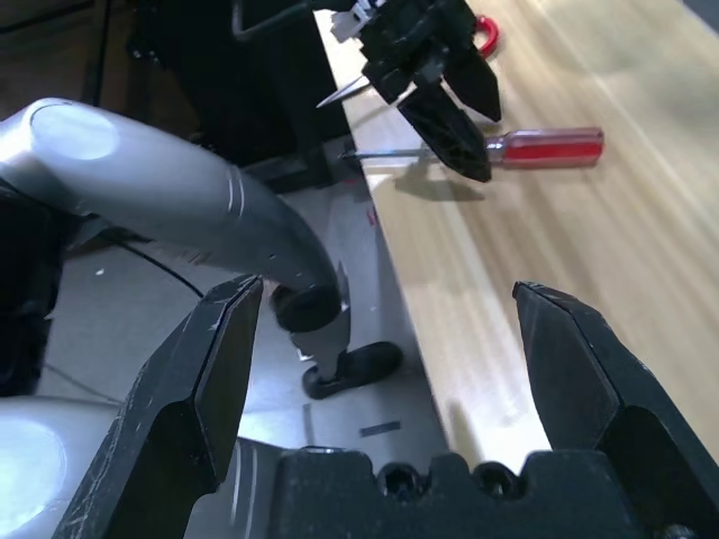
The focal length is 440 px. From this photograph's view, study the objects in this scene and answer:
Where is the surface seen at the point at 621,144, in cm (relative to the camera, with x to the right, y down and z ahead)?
(18.9, -8.6, 30.4)

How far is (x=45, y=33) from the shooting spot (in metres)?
1.776

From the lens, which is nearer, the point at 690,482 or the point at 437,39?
the point at 690,482

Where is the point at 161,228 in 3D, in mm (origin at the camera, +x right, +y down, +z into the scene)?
(-167, -35, 390)

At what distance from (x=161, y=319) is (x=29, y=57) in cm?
138.3

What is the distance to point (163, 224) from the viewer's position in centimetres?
38.7

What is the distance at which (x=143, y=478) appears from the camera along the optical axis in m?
0.070

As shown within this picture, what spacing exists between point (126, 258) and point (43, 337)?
38.43 inches

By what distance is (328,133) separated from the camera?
3.881 feet

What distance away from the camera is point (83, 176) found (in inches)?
13.05

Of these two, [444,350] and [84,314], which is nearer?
[444,350]

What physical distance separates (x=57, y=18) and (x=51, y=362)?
1.494m

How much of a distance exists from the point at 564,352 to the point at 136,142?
36.0 cm

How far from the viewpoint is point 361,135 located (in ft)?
1.152

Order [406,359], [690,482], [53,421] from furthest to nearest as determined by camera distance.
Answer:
[406,359] > [53,421] > [690,482]

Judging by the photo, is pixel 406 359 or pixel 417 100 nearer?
pixel 417 100

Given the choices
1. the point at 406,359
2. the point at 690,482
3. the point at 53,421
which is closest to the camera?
the point at 690,482

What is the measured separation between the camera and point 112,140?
34.3cm

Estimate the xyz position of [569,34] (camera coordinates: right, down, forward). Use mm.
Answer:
(184, -197, 369)

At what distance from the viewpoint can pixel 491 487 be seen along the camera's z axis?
61 mm

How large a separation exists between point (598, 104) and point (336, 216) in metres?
0.805

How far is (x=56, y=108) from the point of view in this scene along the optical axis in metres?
0.330

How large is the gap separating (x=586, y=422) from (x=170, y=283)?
1.131 meters
